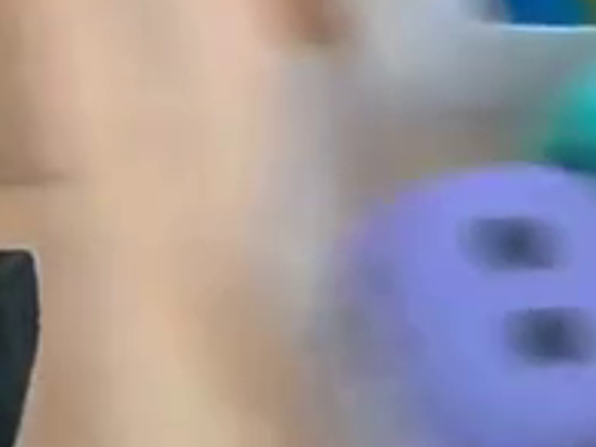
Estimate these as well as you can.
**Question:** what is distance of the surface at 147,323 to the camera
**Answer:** 13.0 inches

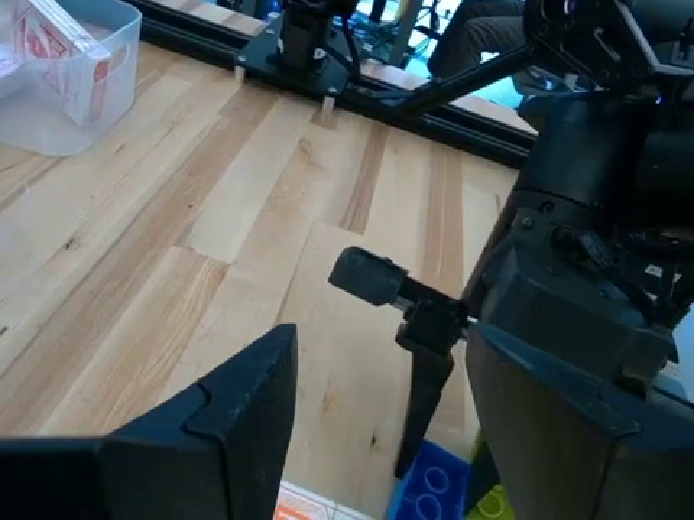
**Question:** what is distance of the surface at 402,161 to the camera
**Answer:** 20.0 inches

